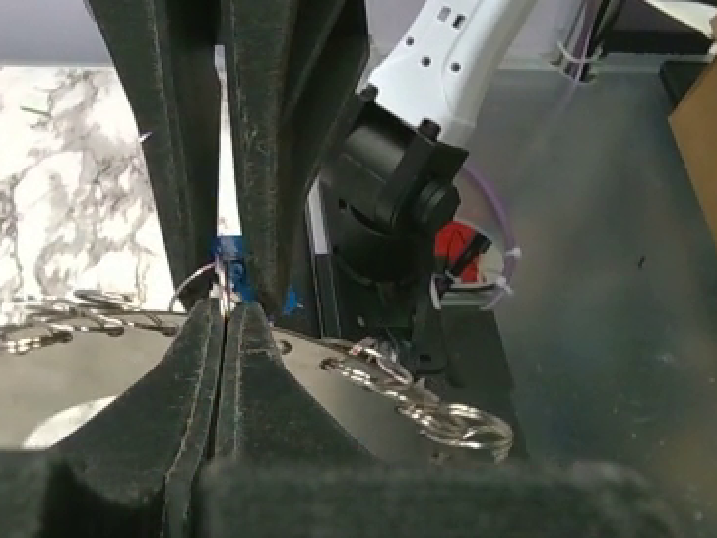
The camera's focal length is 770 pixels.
Operator: Please give distance of the point at x=201, y=255 from the point at x=456, y=353. (in inches) Format: JSON
Robot: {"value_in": 16.5}
Operator: Please give distance of the point at x=556, y=345 from the point at x=365, y=138. (in inches) Format: JSON
Robot: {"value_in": 8.5}
Operator: Please give distance of the point at x=290, y=387 from the point at x=357, y=162. (in inches) Format: JSON
Robot: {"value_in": 15.7}
Operator: How far does the point at x=456, y=69 lie from the point of view of this shot in inches? Format: JSON
Robot: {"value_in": 18.4}
Operator: If I'm looking through this camera, how far away is the point at x=201, y=255 in inches? Format: JSON
Robot: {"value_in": 6.1}
Operator: please estimate depth for the point at x=357, y=162
(in inches) Format: JSON
Robot: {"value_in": 19.3}
